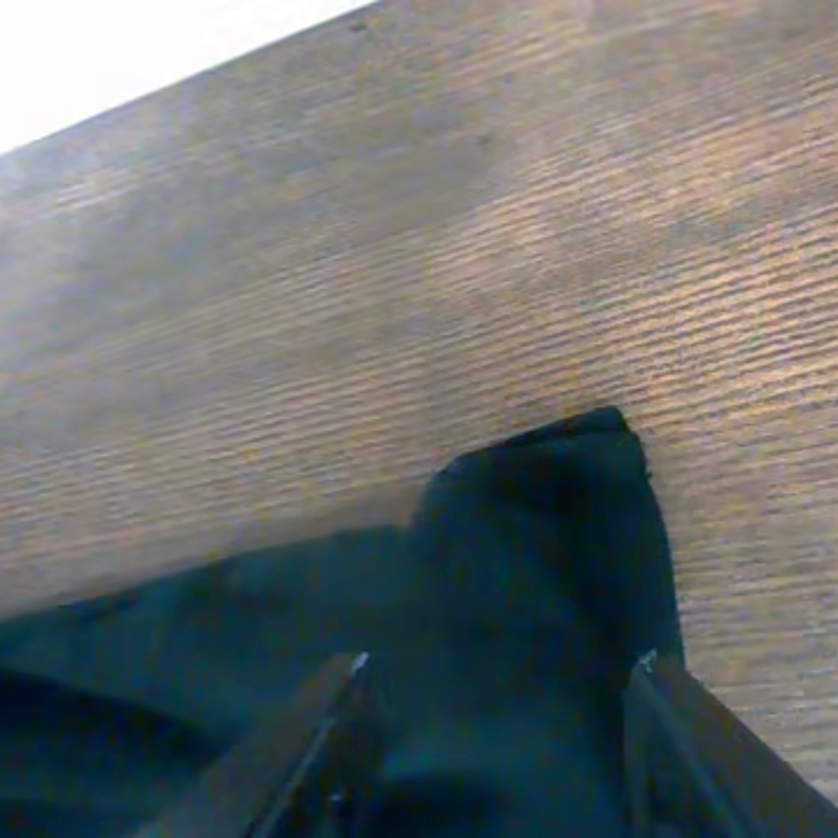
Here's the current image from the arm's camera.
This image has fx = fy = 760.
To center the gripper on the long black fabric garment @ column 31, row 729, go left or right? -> left
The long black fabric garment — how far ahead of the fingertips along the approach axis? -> 0.075 m
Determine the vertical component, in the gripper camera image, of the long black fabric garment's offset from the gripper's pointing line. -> 0.089 m down
